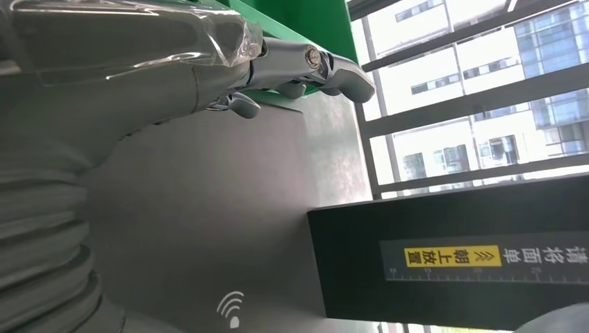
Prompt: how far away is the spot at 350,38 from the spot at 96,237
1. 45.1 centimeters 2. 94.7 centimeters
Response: 1

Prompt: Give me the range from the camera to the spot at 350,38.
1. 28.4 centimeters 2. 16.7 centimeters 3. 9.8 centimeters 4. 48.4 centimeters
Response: 4

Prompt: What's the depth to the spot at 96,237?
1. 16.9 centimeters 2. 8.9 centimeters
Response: 1

